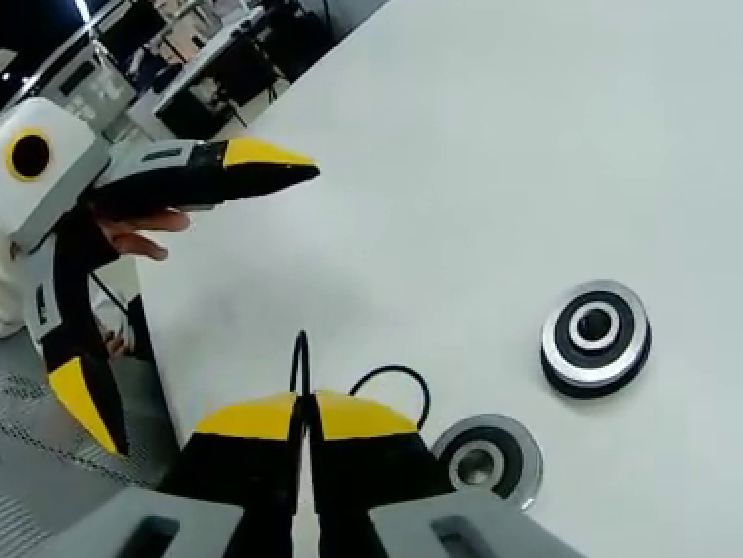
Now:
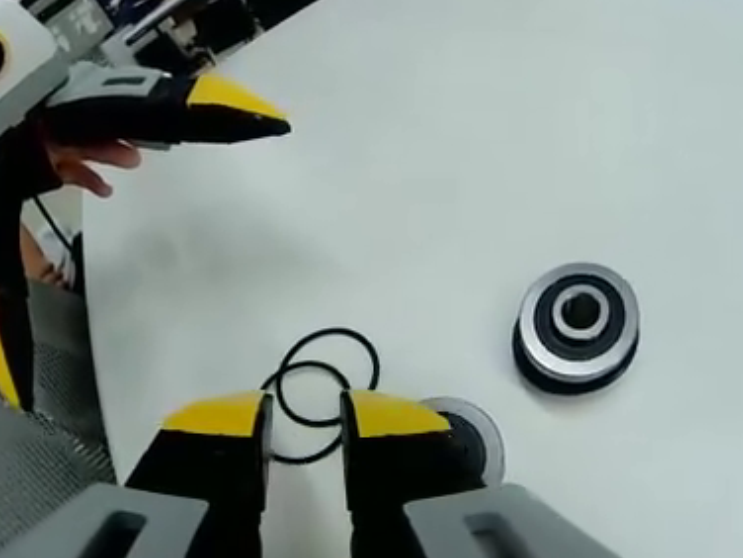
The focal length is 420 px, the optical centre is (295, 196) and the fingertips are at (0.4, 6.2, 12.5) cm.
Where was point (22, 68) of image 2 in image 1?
[67, 158]
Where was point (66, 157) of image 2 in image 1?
[119, 230]
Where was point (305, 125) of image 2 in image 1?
[333, 171]
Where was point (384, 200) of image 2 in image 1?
[416, 240]
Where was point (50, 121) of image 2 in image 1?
[100, 201]
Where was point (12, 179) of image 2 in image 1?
[74, 257]
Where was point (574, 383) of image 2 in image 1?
[595, 387]
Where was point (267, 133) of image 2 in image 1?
[300, 179]
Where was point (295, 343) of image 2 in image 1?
[354, 384]
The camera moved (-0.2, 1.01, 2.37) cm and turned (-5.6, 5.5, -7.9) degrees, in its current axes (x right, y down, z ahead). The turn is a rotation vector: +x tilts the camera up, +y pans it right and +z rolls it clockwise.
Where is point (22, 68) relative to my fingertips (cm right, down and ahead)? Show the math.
In image 1: (67, 158)
Lens distortion: too large to triangulate
Estimated depth ≈ 16.7 cm
Right of the camera ≈ -13.3 cm
Down from the camera ≈ -6.3 cm
From the fingertips = (right, down, depth) - fingertips = (-13.3, -6.3, 16.7) - (0.4, 6.2, 12.5) = (-13.7, -12.5, 4.2) cm
Would the fingertips close on that exact spot? no
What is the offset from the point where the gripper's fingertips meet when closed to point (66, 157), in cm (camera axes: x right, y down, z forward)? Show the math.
In image 1: (119, 230)
Lens distortion: too large to triangulate
Estimated depth ≈ 23.6 cm
Right of the camera ≈ -14.4 cm
Down from the camera ≈ -2.5 cm
From the fingertips = (right, down, depth) - fingertips = (-14.4, -2.5, 23.6) - (0.4, 6.2, 12.5) = (-14.8, -8.7, 11.1) cm
Would the fingertips close on that exact spot? no
